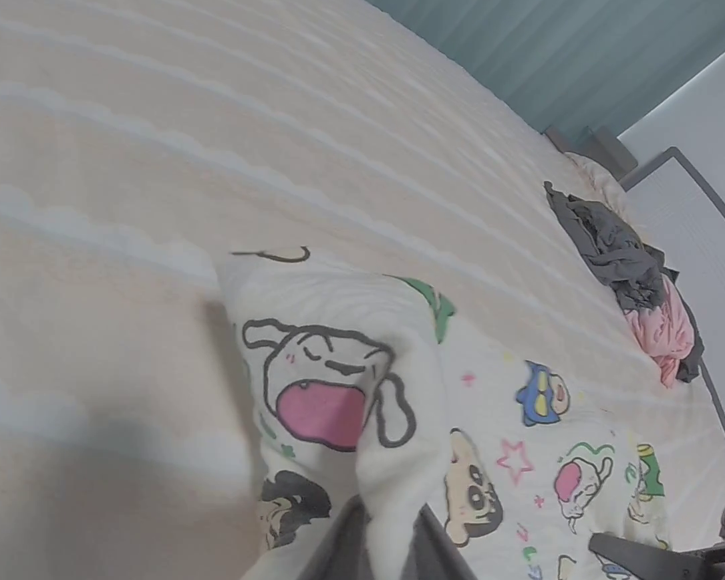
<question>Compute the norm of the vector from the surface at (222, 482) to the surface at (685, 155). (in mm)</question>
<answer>2083 mm.</answer>
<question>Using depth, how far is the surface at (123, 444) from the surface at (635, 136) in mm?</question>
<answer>2267 mm.</answer>
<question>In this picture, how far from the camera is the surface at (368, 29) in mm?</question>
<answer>597 mm.</answer>
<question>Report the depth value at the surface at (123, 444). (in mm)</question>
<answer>93 mm.</answer>
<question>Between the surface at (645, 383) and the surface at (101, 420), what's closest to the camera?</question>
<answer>The surface at (101, 420).</answer>
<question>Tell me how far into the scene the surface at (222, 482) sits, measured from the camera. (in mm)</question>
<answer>101 mm.</answer>
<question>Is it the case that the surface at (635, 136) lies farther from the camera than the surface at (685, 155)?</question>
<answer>Yep.</answer>
